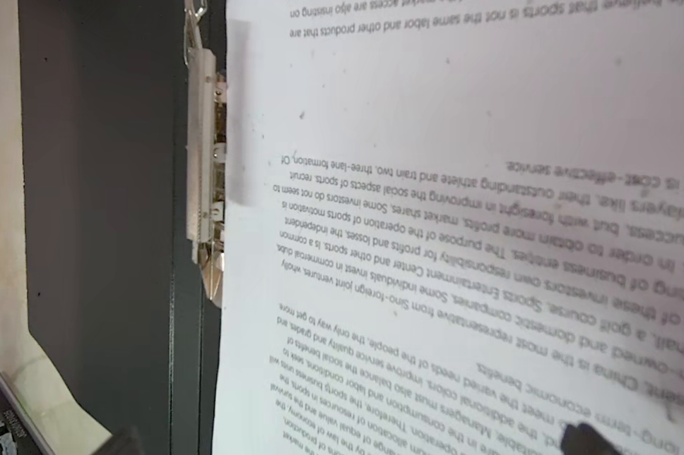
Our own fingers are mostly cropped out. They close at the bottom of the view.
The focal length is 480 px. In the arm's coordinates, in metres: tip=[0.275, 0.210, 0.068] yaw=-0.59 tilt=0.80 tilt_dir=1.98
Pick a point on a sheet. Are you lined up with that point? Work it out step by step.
Sheet: pixel (629, 12)
Where the gripper would land, going straight down: (472, 358)
Gap right in the picture ≈ 0.038 m
Gap up in the picture ≈ 0.085 m
Picture right, in the arm's axes = (cos(yaw), sin(yaw)) = (cos(-0.59), sin(-0.59)) = (0.831, -0.556)
Picture up, in the arm's axes = (-sin(yaw), cos(yaw)) = (0.556, 0.831)
Move = gap right * picture right + gap up * picture up = 0.038 * (0.831, -0.556) + 0.085 * (0.556, 0.831) = (0.079, 0.050) m
Goal = tip + move = (0.275, 0.210) + (0.079, 0.050) = (0.354, 0.260) m
Length of the move = sqrt(0.079^2 + 0.050^2) = 0.093 m
Lined up (within 0.02 m)? 0.093 >= 0.02, so no
